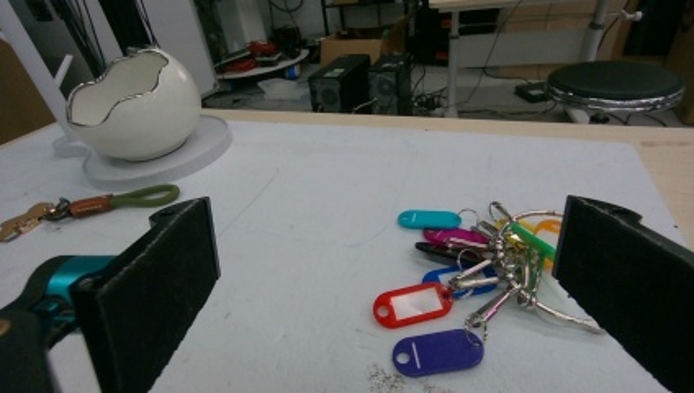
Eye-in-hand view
<question>What does the white bowl near x=133, y=110 measure across, in centimetres? Answer in a sentence.</question>
<answer>I'd estimate 12.4 centimeters.</answer>
<question>If I'm looking through this camera, how far away is the white bowl near x=133, y=110, in centimetres? Answer in a sentence.</question>
<answer>It's roughly 33.9 centimeters from the lens.</answer>
